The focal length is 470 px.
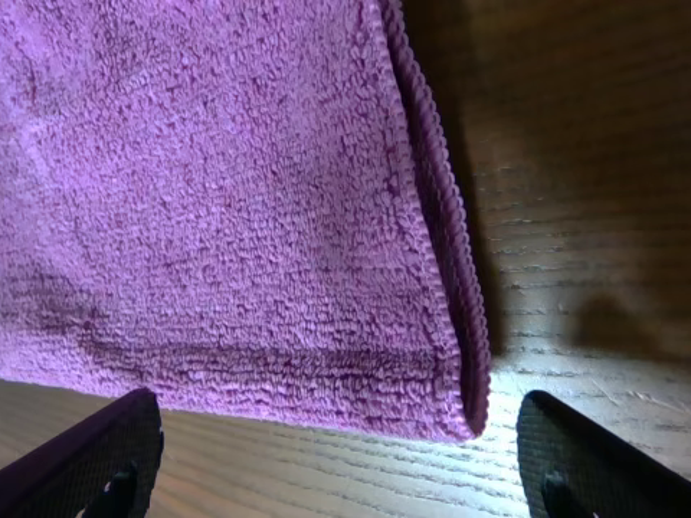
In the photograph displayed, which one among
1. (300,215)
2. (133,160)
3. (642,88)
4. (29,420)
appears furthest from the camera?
(29,420)

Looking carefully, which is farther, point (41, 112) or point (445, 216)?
point (41, 112)

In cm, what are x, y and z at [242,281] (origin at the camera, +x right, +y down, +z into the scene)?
(-3.1, 0.7, 13.9)

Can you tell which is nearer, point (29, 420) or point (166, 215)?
point (166, 215)

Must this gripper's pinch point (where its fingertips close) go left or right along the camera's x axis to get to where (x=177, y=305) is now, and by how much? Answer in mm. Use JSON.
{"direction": "left", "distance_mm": 54}

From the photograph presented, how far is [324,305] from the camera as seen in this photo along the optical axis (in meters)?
0.123

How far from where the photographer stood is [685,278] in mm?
95

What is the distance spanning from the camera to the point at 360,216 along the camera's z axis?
0.111 meters

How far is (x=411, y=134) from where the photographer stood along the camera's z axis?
0.100m

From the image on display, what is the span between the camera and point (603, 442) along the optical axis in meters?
0.072

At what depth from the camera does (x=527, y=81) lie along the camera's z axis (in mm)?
100

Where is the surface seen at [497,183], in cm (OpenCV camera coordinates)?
(3.5, -1.7, 10.8)

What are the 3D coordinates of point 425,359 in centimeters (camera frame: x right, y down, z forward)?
(1.8, 2.2, 10.4)

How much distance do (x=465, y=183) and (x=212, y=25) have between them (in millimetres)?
77

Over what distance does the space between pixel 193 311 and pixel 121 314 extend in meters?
0.037

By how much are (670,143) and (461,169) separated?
0.041 meters

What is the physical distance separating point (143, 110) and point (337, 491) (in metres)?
0.137

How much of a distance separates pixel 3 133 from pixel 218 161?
10.8cm

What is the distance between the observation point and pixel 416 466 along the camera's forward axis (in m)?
0.138

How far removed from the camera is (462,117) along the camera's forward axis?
10.8cm

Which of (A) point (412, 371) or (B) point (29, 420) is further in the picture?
(B) point (29, 420)

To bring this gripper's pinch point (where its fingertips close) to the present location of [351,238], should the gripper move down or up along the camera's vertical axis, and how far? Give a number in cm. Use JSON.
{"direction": "up", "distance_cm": 4.0}

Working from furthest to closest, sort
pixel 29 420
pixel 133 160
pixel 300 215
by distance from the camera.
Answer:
pixel 29 420 > pixel 133 160 > pixel 300 215

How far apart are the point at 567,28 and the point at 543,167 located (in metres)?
0.028

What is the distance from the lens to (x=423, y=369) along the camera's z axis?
0.338ft

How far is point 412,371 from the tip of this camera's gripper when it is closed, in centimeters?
2.2

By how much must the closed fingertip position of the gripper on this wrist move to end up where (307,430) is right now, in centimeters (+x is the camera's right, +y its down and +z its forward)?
(-1.0, 2.3, 6.1)
